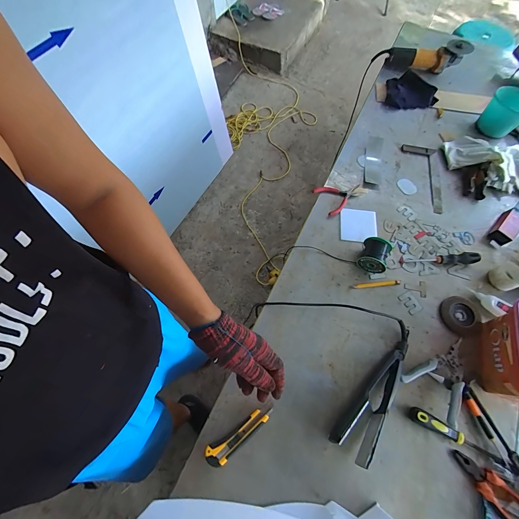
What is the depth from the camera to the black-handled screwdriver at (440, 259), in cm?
74.4
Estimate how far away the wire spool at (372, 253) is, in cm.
72.5
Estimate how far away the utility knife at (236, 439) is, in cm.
56.5
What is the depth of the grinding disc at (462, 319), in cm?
69.7
